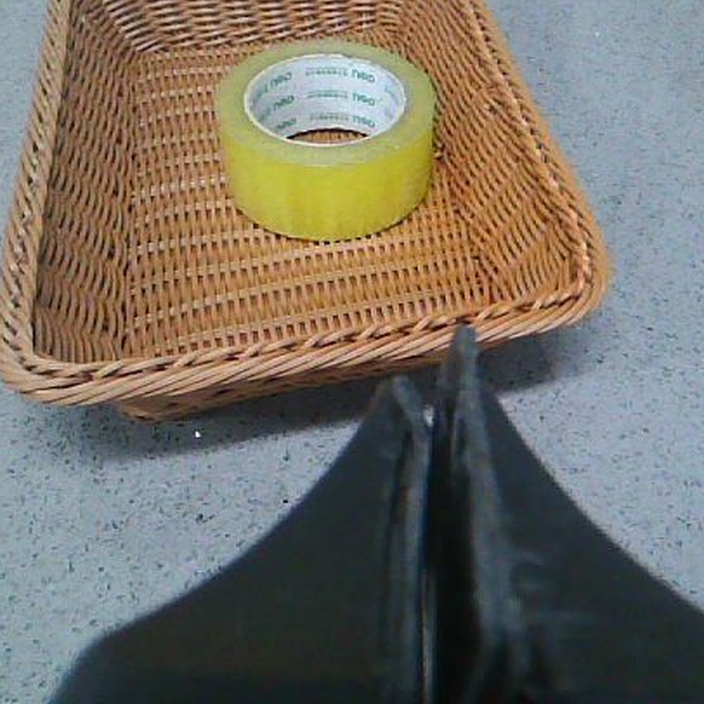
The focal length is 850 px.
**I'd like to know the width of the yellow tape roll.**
roughly 102 millimetres

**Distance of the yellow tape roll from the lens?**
roughly 403 millimetres

